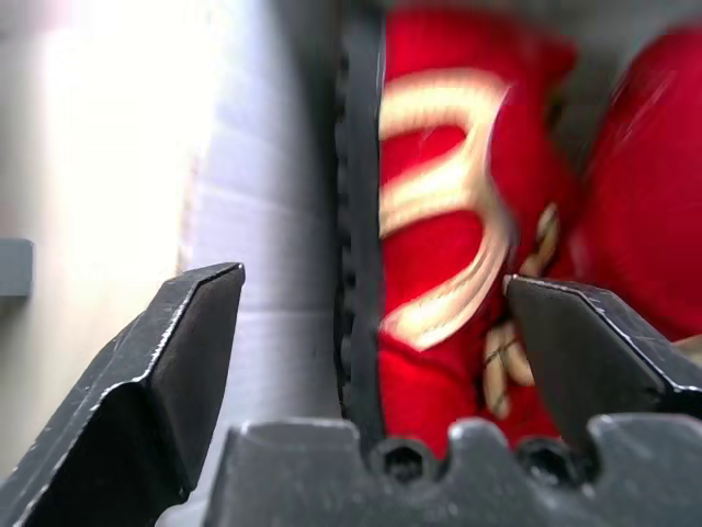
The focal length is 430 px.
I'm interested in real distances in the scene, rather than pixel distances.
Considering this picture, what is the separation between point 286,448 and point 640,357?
5.4cm

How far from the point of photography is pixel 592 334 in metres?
0.07

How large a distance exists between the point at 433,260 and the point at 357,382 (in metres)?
0.04

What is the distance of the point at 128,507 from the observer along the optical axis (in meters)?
0.06

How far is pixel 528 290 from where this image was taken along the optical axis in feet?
0.32

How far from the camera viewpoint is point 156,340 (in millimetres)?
65

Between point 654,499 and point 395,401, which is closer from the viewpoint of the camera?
point 654,499

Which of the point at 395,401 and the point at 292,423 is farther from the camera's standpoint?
the point at 395,401

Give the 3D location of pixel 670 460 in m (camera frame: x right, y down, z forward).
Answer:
(0.039, 0.024, 0.051)

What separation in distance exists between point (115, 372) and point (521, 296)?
0.273 ft

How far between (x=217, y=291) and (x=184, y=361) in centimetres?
1.9

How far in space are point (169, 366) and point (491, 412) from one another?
0.11 m

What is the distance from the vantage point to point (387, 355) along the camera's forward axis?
13.5cm

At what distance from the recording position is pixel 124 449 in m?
0.06

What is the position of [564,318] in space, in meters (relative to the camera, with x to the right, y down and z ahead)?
(0.042, 0.011, 0.083)

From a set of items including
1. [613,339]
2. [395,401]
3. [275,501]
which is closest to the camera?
[275,501]

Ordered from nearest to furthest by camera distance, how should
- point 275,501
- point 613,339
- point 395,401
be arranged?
point 275,501 → point 613,339 → point 395,401

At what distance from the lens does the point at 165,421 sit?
0.06m

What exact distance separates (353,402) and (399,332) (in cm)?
2.5

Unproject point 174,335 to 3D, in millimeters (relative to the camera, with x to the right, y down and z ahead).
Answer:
(-26, 11, 67)

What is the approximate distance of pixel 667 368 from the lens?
0.205 ft

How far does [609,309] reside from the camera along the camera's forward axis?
0.245ft

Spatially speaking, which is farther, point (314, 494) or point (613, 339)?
point (613, 339)
